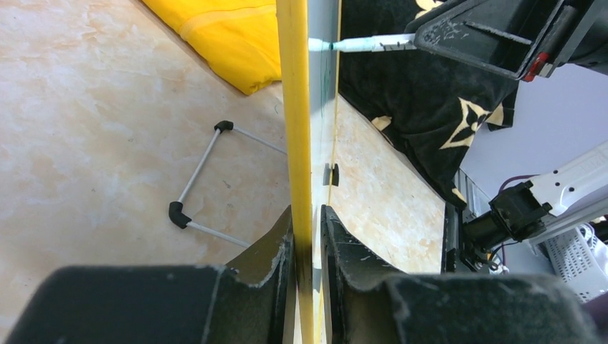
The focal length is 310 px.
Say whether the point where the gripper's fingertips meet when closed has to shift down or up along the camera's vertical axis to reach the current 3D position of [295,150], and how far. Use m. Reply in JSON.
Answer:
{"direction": "up", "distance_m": 0.025}

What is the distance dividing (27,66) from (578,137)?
1021 mm

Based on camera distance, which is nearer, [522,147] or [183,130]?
[183,130]

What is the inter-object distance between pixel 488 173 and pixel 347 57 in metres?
0.54

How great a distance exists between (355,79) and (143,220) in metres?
0.52

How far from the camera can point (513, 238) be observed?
0.55 metres

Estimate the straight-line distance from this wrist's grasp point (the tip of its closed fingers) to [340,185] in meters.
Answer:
0.31

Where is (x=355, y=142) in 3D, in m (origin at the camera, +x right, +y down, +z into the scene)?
(0.086, -0.053, 0.572)

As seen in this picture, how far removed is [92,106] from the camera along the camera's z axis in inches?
11.19

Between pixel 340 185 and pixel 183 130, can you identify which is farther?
pixel 340 185

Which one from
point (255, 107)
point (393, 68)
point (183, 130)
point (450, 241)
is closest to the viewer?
point (183, 130)

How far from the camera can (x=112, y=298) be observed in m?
0.03

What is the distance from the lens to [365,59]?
62.3cm

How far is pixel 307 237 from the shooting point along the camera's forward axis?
0.11 metres

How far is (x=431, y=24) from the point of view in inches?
8.13

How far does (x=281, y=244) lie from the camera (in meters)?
0.10

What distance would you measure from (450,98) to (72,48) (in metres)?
0.60

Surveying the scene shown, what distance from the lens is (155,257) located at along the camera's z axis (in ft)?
0.79

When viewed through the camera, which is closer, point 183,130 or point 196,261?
point 196,261

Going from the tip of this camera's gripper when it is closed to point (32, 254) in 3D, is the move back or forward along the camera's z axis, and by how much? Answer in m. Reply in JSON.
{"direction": "forward", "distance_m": 0.046}

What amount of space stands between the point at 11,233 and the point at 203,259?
12.6 cm

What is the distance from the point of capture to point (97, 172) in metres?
0.25

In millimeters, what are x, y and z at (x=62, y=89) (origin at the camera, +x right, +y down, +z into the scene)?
(-223, -74, 276)

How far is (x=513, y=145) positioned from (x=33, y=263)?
948 mm

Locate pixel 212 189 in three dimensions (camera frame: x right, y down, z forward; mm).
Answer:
(-98, 18, 314)

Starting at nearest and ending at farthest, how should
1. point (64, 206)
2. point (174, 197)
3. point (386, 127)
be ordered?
1. point (64, 206)
2. point (174, 197)
3. point (386, 127)

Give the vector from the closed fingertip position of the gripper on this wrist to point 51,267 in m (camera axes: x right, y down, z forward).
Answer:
(-0.166, 0.042, 0.048)
